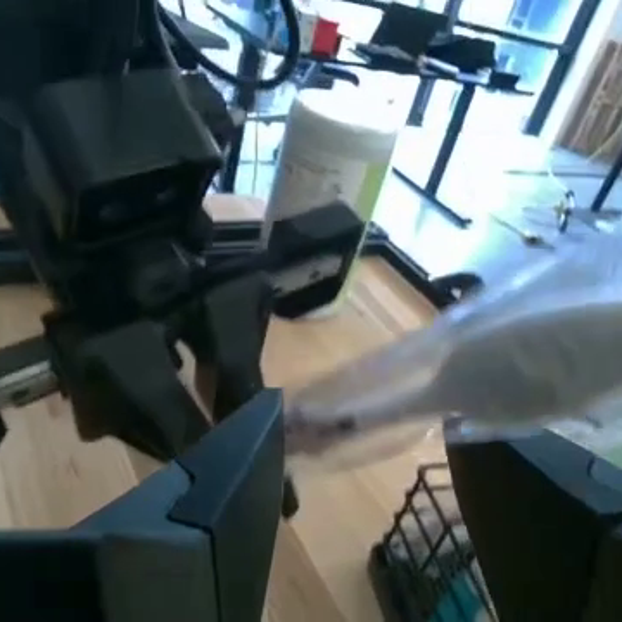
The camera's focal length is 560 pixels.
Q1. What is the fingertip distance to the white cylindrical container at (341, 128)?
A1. 421 millimeters

